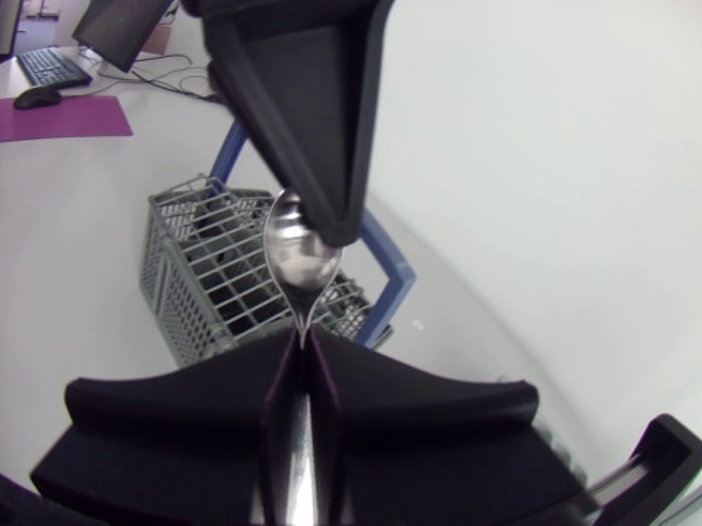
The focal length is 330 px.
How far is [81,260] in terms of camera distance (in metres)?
0.29

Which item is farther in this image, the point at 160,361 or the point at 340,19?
the point at 160,361

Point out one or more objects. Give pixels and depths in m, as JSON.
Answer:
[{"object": "spoon", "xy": [302, 256], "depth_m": 0.105}]

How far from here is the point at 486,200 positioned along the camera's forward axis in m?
0.71

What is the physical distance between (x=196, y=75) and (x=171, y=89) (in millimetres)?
324

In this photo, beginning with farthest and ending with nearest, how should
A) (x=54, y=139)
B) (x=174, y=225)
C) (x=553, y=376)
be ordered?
(x=553, y=376), (x=54, y=139), (x=174, y=225)

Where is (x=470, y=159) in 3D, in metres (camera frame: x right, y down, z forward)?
(0.282, -0.233, 0.713)

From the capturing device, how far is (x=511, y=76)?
60.3cm

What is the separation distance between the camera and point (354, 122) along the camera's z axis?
8.1 centimetres

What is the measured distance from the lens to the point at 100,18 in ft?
2.08

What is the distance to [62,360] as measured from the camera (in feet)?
0.68

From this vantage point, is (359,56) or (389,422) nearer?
(389,422)

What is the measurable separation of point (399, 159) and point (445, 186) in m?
0.14

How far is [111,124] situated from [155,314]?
1.623 feet

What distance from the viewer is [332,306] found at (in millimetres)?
285

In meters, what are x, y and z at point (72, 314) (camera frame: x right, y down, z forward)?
(-0.275, 0.057, 0.244)

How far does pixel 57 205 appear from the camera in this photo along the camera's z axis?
0.31 m

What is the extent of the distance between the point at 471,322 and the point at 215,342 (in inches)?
21.96
